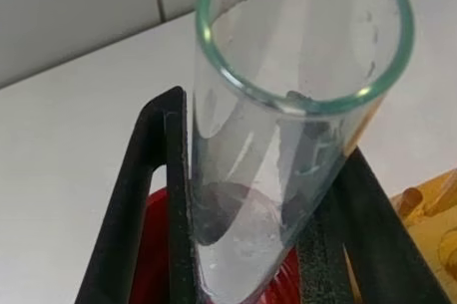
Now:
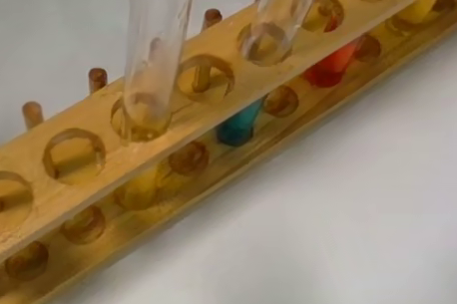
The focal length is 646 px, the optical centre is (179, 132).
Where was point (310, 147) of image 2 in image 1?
out of view
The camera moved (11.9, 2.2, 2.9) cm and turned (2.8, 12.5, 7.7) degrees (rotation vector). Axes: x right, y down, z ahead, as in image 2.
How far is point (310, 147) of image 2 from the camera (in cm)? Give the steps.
Same point in image 1: out of view, so can't triangulate
Depth by eye ≈ 33.9 cm
